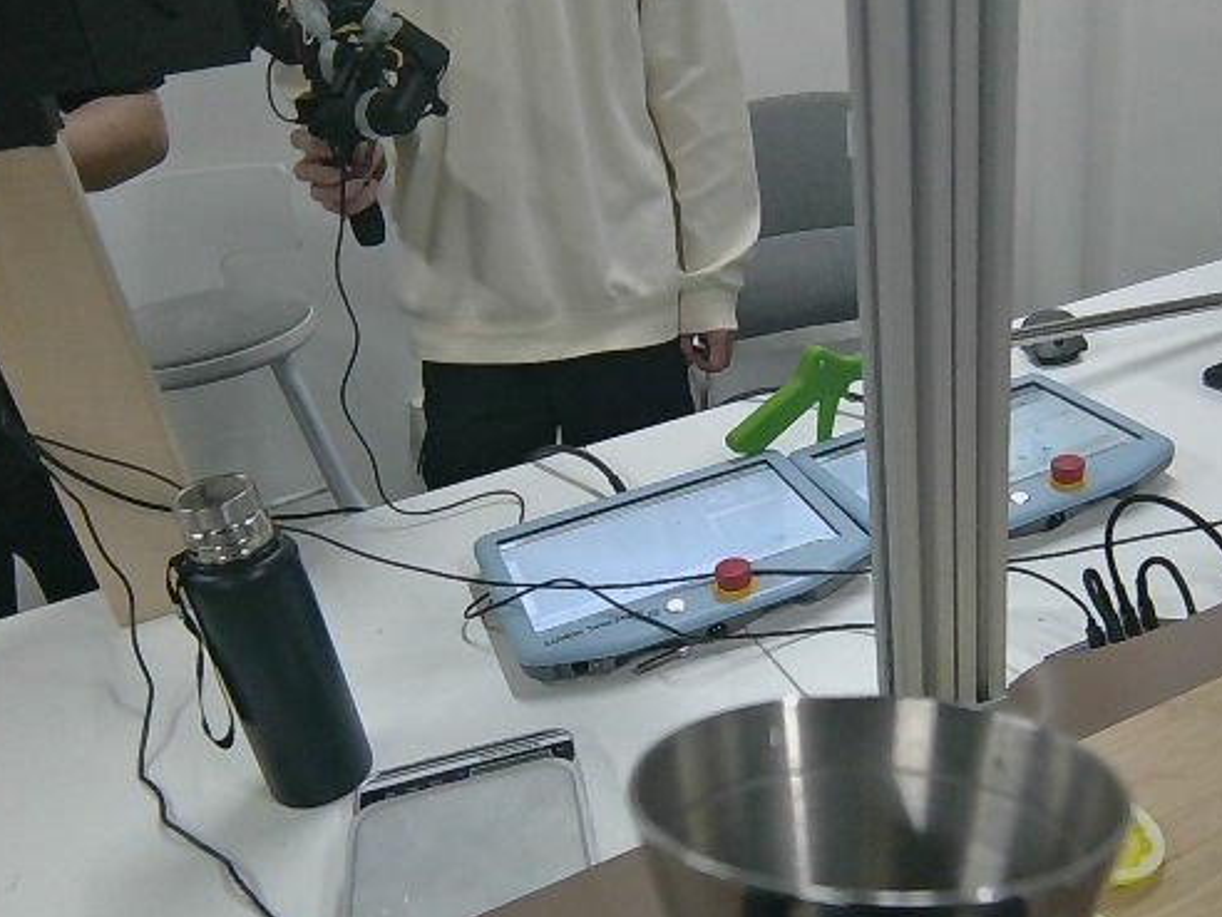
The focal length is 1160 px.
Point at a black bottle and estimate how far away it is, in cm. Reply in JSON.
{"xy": [244, 580], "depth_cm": 69.8}
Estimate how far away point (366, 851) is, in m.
0.693
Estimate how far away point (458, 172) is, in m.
1.306
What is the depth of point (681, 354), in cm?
149.9
